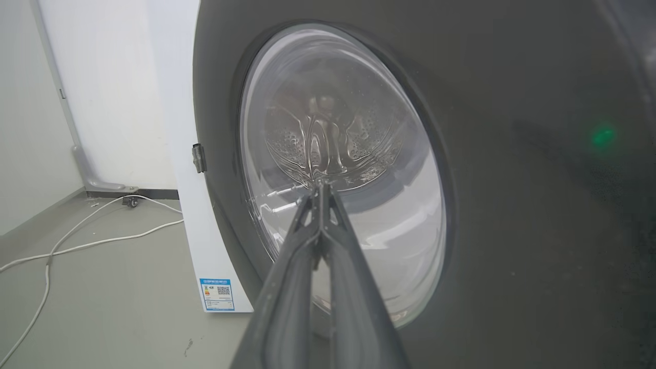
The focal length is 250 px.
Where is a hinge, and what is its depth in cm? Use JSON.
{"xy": [199, 169], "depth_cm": 41.9}
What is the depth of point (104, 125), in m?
0.97
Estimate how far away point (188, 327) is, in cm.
61.2
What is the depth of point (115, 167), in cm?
105.8
